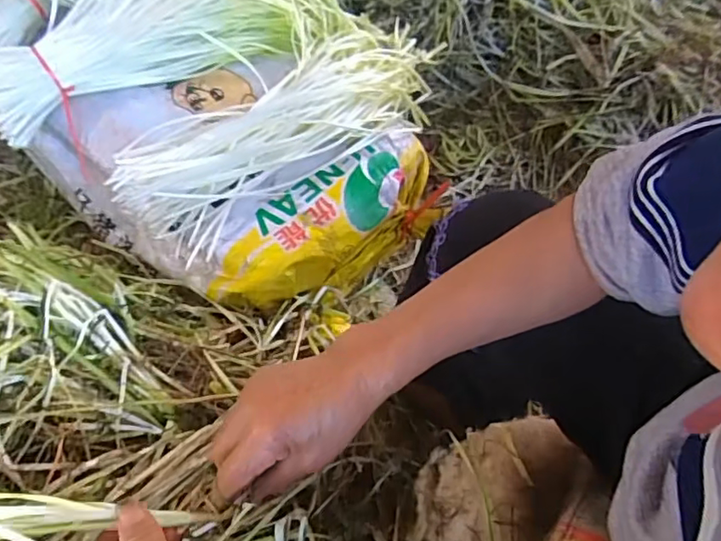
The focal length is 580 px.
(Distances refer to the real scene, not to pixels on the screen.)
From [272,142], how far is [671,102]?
2.474ft

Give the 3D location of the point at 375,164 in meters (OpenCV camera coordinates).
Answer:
(0.019, -0.138, 0.778)

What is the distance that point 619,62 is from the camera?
1.04 m

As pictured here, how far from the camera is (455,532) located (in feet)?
1.92

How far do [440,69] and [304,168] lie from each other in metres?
0.47

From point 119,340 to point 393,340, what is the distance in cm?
29.1

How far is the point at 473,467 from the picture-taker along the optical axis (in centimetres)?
59.7

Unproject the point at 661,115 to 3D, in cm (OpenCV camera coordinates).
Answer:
(53.6, -27.5, 108.2)

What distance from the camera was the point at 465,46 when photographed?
1.10m

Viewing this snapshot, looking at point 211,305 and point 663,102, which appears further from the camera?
point 663,102

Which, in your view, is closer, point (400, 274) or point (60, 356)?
point (60, 356)

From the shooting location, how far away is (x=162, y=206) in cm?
70.8

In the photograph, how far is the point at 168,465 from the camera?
49.3 centimetres

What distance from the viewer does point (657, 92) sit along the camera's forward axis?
1059 mm

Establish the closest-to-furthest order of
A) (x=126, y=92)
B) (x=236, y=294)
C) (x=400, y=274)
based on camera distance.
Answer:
(x=236, y=294)
(x=126, y=92)
(x=400, y=274)

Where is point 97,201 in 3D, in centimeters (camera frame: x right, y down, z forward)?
(-37.1, -9.7, 81.2)

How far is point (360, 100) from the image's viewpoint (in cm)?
78.2

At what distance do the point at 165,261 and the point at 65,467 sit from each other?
1.067ft

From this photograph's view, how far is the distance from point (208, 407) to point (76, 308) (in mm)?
153

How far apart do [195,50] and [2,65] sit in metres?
0.24

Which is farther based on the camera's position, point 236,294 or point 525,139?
point 525,139

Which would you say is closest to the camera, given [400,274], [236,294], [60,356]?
[60,356]

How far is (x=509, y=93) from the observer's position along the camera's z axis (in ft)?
3.61
